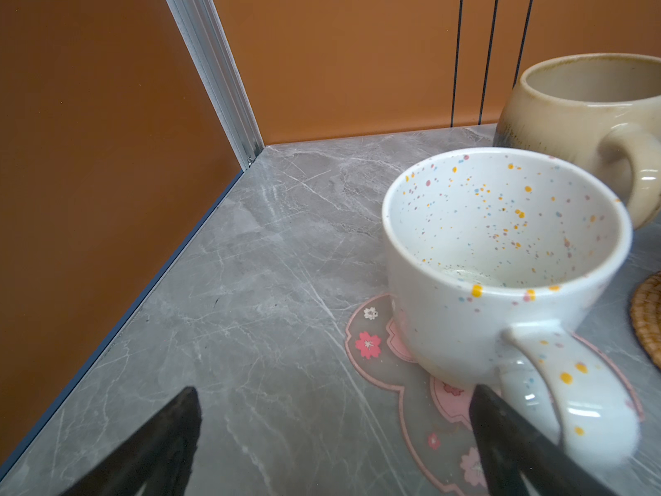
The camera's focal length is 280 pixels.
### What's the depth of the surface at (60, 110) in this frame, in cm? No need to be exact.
Around 26 cm.

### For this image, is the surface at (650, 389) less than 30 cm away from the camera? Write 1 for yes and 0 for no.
1

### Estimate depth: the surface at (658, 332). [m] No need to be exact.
Around 0.15 m.

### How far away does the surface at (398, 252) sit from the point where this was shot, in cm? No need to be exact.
Around 11 cm.

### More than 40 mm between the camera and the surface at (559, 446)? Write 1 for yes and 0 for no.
1

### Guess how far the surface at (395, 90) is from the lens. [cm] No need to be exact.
Around 40 cm.

